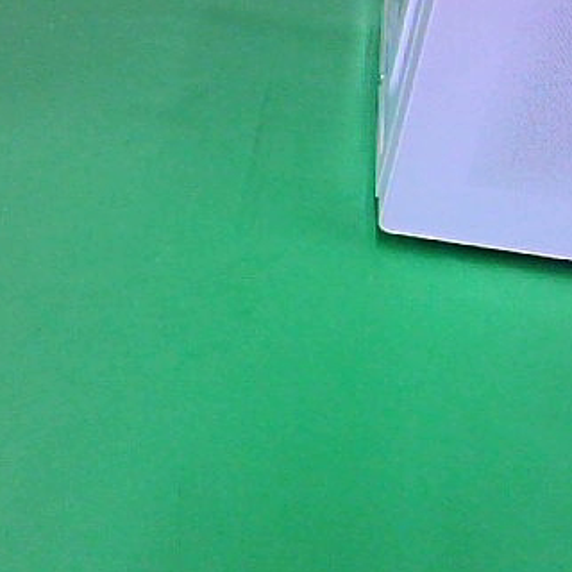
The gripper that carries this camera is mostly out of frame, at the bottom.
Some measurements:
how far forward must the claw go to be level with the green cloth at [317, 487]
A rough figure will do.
Roughly 0.26 meters ahead of the tips.
